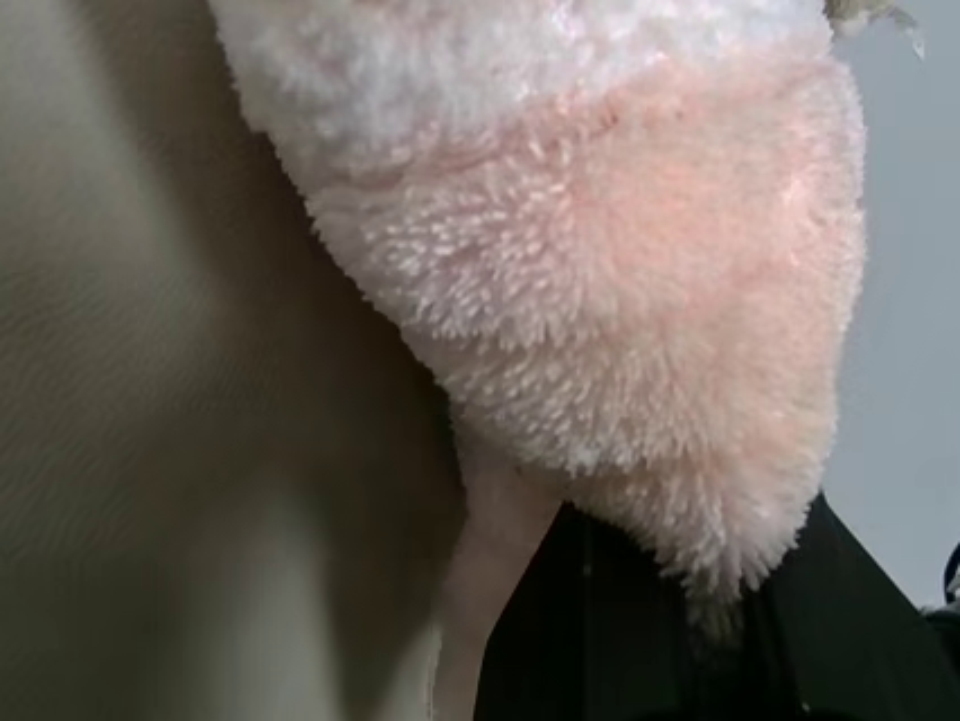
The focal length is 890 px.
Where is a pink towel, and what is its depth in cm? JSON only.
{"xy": [546, 86], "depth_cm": 5.9}
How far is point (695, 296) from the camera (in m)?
0.062
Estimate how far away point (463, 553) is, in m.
0.092
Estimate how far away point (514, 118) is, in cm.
5.9
